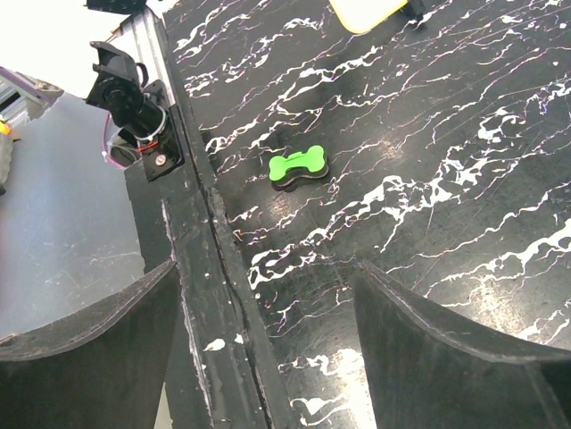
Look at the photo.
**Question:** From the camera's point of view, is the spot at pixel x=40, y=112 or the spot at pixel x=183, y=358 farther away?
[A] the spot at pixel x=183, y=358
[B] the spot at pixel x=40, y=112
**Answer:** [B] the spot at pixel x=40, y=112

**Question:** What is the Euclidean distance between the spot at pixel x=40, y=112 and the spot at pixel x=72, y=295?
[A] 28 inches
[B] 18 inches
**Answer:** [B] 18 inches

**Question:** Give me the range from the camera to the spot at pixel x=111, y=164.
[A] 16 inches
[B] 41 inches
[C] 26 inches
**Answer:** [C] 26 inches

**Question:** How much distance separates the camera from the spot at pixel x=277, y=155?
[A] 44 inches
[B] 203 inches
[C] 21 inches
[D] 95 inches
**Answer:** [C] 21 inches

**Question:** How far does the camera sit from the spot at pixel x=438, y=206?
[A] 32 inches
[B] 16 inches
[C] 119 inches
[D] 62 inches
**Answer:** [B] 16 inches

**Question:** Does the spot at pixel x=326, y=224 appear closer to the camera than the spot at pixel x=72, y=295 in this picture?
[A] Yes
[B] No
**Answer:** [A] Yes

